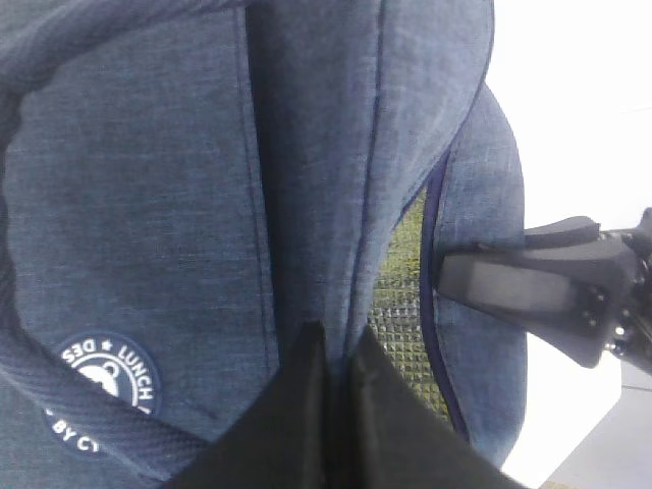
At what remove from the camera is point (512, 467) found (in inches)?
21.33

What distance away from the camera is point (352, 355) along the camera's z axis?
3.93 inches

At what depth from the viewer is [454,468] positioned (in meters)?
0.065

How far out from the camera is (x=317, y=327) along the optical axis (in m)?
0.112

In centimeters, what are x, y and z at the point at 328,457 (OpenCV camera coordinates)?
(0.1, 4.3, 9.4)

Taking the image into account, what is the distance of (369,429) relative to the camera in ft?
0.247

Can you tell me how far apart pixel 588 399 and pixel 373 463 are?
0.768 m

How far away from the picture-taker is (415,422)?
3.04 inches

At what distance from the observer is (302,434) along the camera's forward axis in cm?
7.3

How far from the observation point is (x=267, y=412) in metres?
0.080

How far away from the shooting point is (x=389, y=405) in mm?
82

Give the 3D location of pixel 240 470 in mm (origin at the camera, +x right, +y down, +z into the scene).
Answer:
(-11, 31, 64)

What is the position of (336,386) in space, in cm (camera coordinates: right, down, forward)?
(0.2, 3.1, 9.9)
